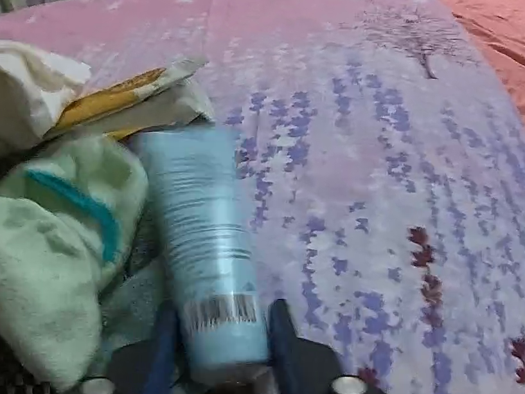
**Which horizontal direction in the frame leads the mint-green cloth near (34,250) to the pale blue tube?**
right

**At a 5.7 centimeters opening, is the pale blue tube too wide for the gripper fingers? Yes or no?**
no

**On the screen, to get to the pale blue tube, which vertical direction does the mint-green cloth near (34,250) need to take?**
up

